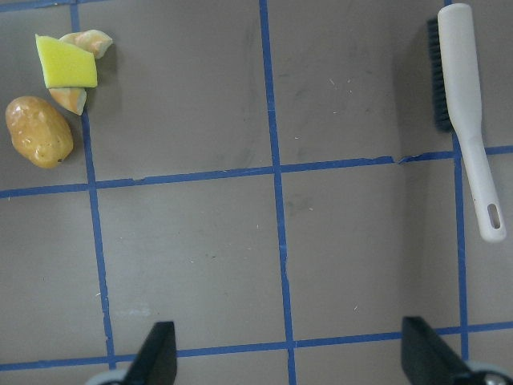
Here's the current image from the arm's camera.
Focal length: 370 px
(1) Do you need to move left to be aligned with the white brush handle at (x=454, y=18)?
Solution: No.
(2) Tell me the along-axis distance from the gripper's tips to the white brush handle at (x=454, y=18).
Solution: The white brush handle at (x=454, y=18) is 28.8cm ahead.
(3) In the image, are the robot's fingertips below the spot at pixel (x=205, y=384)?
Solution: No.
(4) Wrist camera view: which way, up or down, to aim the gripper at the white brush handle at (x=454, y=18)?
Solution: Looks like up.
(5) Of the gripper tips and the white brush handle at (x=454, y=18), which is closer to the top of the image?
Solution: The white brush handle at (x=454, y=18) is nearer the top of the image than the gripper tips.
